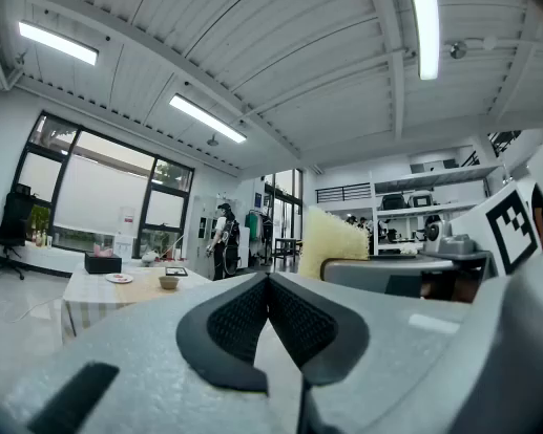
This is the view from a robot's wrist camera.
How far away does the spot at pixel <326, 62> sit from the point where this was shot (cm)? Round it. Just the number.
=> 123
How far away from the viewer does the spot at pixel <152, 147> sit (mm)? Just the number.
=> 2671
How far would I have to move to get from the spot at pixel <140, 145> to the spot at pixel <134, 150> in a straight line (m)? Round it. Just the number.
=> 0.18
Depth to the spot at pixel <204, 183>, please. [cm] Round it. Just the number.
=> 370
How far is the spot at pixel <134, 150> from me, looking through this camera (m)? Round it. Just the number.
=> 2.49
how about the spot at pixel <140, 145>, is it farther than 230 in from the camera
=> nope
